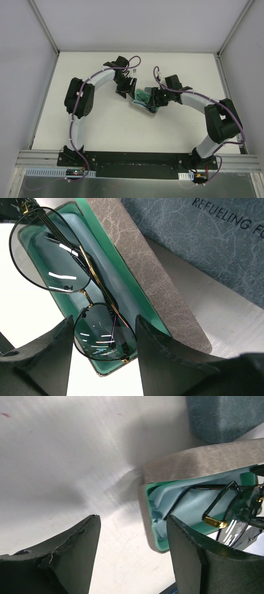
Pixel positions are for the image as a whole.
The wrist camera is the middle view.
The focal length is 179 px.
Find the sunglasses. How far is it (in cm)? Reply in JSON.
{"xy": [51, 255], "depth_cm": 13.0}
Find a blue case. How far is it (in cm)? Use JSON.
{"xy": [220, 243], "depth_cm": 9.7}
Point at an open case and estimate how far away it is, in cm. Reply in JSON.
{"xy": [146, 276], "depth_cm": 11.5}
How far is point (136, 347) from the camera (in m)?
0.138
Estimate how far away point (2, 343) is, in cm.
39.6
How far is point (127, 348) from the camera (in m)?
0.137
